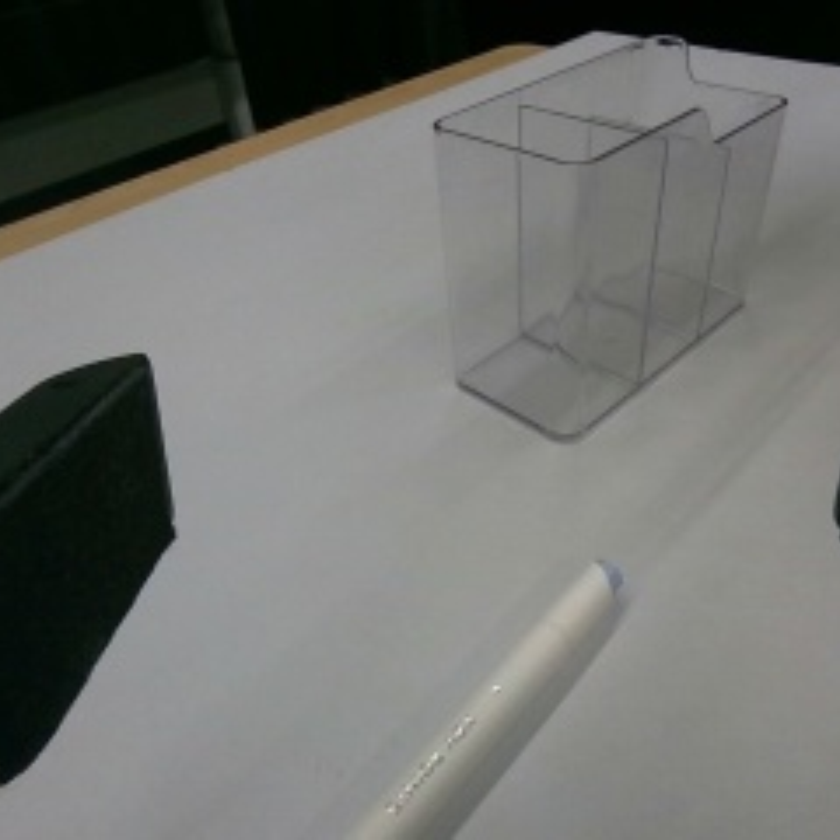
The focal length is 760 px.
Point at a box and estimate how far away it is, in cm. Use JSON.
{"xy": [607, 264], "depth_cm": 23.5}
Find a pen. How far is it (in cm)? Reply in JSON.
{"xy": [502, 701], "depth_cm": 18.7}
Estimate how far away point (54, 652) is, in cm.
7.2
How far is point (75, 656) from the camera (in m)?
0.07
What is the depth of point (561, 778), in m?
0.18
